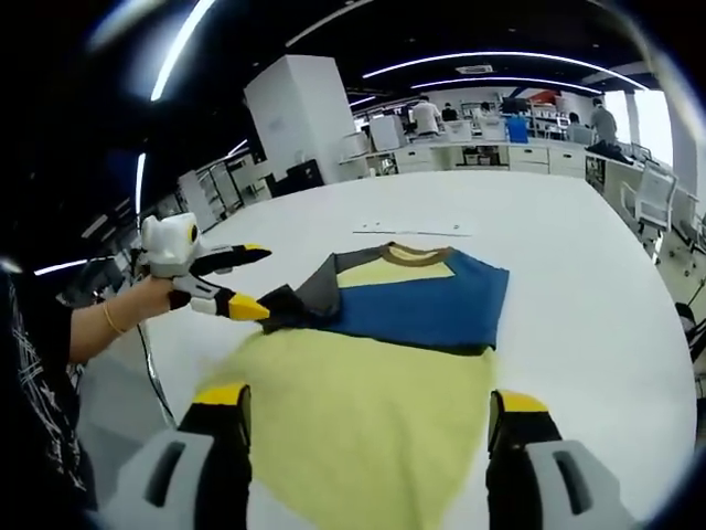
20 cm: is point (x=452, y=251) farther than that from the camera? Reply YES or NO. YES
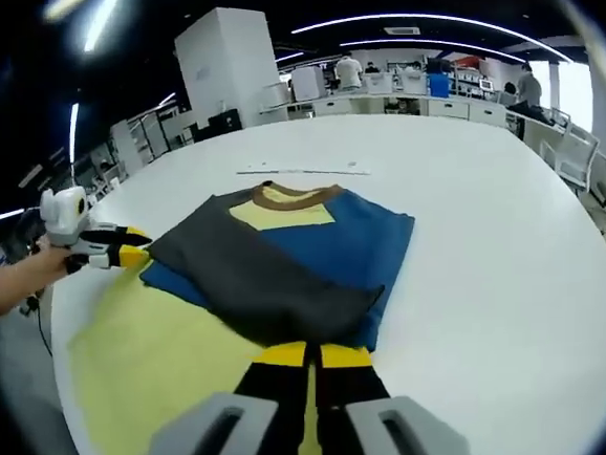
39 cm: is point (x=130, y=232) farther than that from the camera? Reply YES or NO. NO
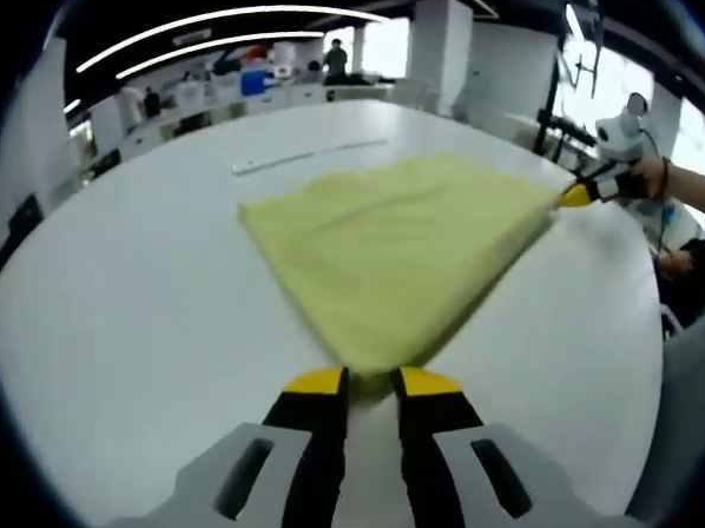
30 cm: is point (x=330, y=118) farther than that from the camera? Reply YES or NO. YES
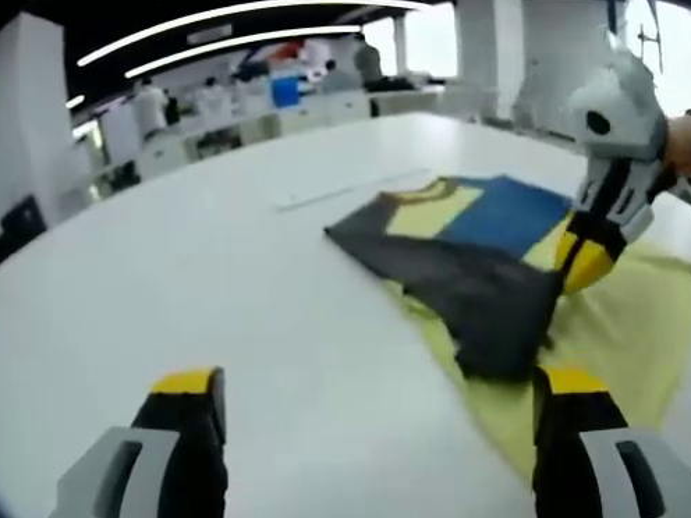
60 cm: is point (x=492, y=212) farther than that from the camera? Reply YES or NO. NO
